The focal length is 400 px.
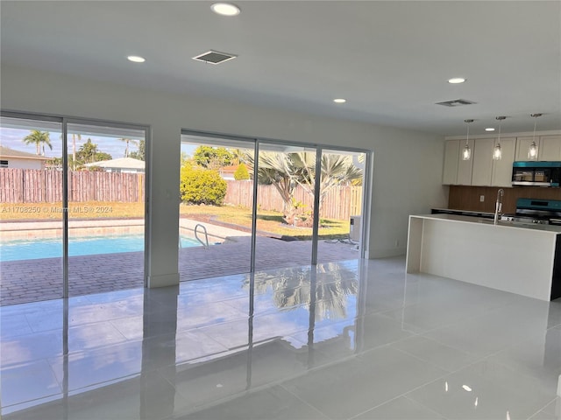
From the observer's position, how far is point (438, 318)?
4.34m

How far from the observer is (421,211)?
27.2ft

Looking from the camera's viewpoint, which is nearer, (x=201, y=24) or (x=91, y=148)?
(x=201, y=24)

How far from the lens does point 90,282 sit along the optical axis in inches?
200

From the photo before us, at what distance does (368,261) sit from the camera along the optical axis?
7.30 meters

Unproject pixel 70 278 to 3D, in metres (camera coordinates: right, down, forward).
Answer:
(-2.59, 0.85, 4.98)

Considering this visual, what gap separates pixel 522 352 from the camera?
3.52 m

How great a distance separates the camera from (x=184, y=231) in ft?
18.2

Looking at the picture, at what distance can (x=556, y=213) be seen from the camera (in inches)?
283

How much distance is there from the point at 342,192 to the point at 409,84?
3358 millimetres

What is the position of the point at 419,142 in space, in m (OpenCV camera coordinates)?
(2.77, -1.35, 8.05)

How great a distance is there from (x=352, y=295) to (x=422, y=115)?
2956 millimetres

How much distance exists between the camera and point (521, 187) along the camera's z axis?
7.78 metres

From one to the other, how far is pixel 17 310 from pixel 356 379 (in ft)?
11.4

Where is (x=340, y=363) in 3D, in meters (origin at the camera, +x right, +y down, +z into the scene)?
(0.48, 1.22, 3.21)

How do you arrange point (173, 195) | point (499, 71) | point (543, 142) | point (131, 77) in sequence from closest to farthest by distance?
point (499, 71) → point (131, 77) → point (173, 195) → point (543, 142)

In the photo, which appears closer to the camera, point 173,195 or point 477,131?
point 173,195

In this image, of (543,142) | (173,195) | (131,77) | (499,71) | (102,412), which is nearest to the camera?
(102,412)

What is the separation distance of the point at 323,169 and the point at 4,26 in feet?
16.2

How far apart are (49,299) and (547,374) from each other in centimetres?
488

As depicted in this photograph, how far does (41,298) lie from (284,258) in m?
3.62

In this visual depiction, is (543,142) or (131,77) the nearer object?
(131,77)

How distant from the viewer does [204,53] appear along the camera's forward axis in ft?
11.1
